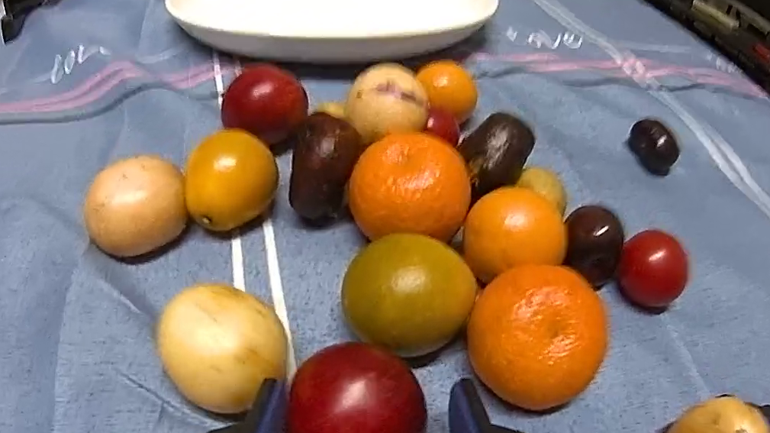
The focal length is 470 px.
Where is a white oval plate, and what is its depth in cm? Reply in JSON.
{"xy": [330, 44], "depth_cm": 23.9}
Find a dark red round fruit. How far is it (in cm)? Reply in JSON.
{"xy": [356, 425], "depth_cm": 10.4}
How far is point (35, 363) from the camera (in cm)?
13.4
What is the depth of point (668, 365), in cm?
15.1
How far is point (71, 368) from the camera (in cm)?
13.2
